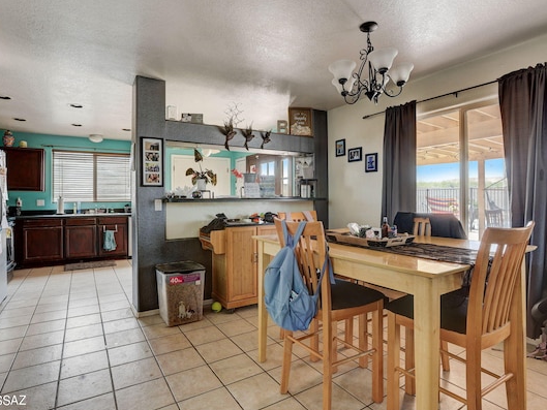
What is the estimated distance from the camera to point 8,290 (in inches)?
161

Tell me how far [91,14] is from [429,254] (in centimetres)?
269

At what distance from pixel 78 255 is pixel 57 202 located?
123cm

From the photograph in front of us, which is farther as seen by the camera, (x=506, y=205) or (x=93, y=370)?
(x=506, y=205)

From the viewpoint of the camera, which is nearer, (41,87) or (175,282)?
(175,282)

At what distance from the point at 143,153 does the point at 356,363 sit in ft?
8.88

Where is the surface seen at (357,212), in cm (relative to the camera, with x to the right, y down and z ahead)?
(108, 9, 416)

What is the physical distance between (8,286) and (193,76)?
3814 mm

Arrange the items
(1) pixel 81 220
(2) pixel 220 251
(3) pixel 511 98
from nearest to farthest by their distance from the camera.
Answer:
1. (3) pixel 511 98
2. (2) pixel 220 251
3. (1) pixel 81 220

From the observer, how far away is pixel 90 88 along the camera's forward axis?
362 centimetres

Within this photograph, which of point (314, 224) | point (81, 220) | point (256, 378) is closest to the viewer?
point (314, 224)

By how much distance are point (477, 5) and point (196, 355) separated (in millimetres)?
3170

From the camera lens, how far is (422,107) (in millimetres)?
3421

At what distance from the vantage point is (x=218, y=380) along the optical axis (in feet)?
6.93

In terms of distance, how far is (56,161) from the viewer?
6.12m

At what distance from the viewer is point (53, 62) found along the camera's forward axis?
2.94 metres

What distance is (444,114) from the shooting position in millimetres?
3317

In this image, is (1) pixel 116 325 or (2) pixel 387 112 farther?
(2) pixel 387 112

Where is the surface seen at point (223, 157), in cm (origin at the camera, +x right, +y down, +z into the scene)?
(-115, -110, 734)

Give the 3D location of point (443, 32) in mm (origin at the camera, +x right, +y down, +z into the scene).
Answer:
(1309, -1335, 2478)

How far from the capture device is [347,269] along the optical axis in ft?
5.77

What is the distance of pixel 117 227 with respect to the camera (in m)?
6.02

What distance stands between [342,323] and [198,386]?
1.60 metres
